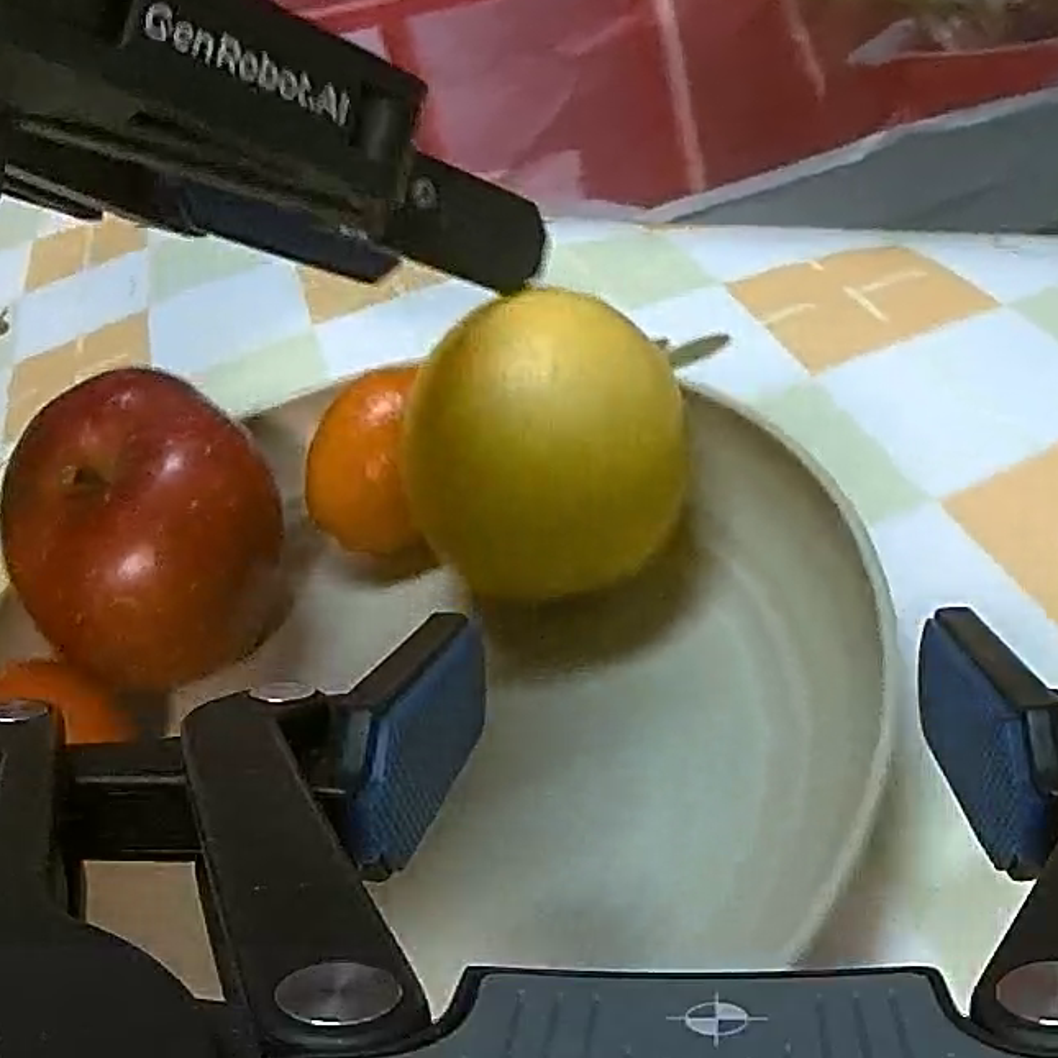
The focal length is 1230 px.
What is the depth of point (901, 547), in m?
0.246
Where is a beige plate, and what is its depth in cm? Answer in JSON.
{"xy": [671, 781], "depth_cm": 20.2}
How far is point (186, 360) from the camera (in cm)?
36.2
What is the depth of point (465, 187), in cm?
21.6
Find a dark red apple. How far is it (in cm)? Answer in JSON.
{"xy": [143, 515], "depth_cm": 21.0}
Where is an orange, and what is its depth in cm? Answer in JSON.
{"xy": [351, 471], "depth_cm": 24.9}
